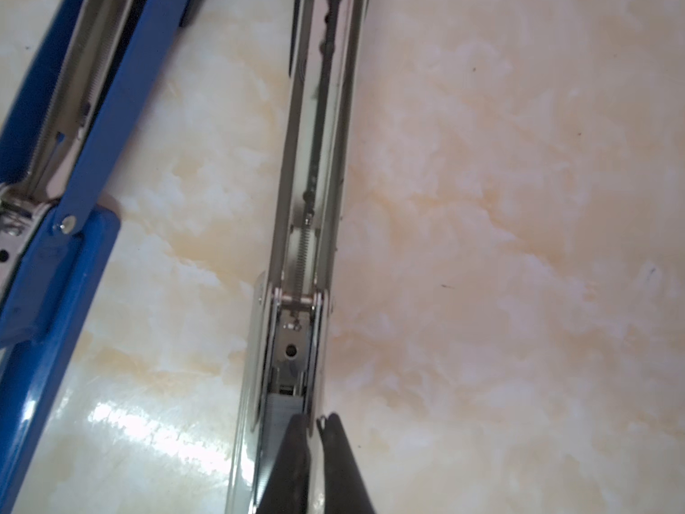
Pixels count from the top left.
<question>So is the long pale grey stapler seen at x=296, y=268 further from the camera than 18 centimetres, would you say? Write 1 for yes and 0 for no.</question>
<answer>0</answer>
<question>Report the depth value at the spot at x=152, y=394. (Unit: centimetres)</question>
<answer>The camera is 11.7 centimetres from the spot at x=152, y=394.</answer>
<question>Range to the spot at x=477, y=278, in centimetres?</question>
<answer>That's 14.1 centimetres.</answer>
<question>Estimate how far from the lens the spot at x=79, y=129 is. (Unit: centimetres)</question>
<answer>8.9 centimetres.</answer>
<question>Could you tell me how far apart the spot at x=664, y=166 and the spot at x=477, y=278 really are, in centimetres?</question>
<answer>Looks like 10.3 centimetres.</answer>
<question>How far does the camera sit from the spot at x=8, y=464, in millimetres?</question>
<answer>102 millimetres.</answer>
